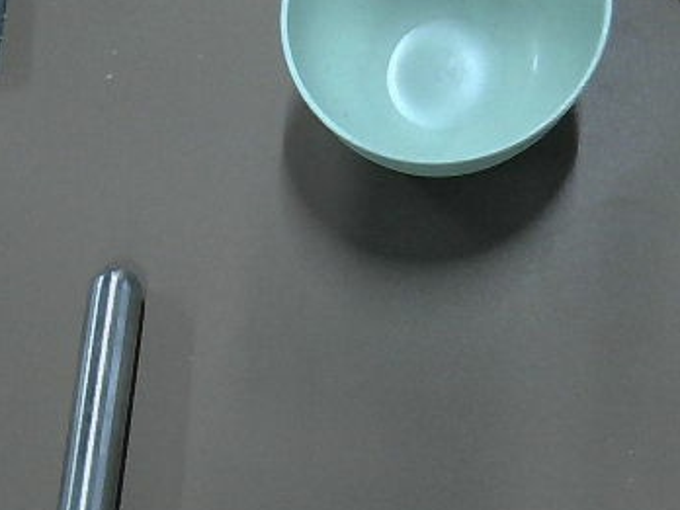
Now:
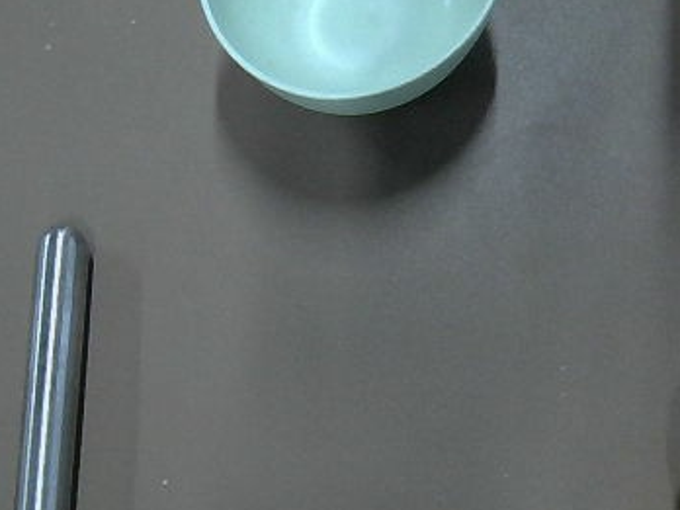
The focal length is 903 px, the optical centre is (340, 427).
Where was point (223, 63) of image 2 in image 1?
[295, 108]
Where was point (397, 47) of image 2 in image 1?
[477, 106]
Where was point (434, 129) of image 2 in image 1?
[510, 194]
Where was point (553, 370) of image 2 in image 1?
[621, 454]
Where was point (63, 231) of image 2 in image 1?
[117, 274]
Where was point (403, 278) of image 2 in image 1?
[469, 346]
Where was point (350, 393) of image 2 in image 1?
[407, 463]
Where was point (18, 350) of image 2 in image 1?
[60, 392]
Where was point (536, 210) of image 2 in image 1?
[612, 286]
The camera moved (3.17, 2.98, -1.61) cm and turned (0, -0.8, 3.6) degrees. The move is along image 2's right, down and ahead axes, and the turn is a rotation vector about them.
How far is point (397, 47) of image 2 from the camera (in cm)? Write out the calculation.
Same point in image 1: (477, 106)
Lens distortion: small
Without the rotation = (477, 106) rotated by (0, 0.8, -3.6) degrees = (469, 97)
Disparity in x = 469 - 397 = 72 px
Pixels from centre = 469 - 340 = 129 px
Depth = (focal length * move right - pixels from centre * move ahead) / disparity = (903 * 3.17 - 129 * (-1.61)) / 72 = (2862.51 - (-207.69)) / 72 = 3070.2 / 72 = 42.6 cm
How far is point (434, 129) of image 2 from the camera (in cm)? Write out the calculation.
Same point in image 1: (510, 194)
Lens distortion: small
Without the rotation = (510, 194) rotated by (0, 0.8, -3.6) degrees = (508, 183)
Disparity in x = 508 - 434 = 74 px
Pixels from centre = 508 - 340 = 168 px
Depth = (focal length * move right - pixels from centre * move ahead) / disparity = (903 * 3.17 - 168 * (-1.61)) / 74 = (2862.51 - (-270.48)) / 74 = 3132.99 / 74 = 42.3 cm
